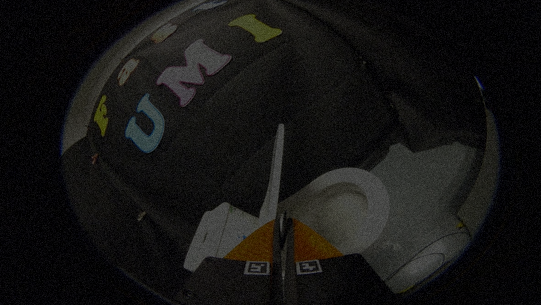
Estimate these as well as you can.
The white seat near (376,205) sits 0.292 metres from the camera.
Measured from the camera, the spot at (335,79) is 0.636 metres away.
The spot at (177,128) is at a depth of 0.658 metres.
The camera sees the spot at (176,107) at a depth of 0.621 metres.
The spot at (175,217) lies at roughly 0.822 metres from the camera.
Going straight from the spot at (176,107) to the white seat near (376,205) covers 0.915 metres.
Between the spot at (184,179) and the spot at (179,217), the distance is 0.392 metres.
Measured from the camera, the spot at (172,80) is 0.563 metres away.
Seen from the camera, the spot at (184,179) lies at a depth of 0.744 metres.
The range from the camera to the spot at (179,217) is 0.829 metres.
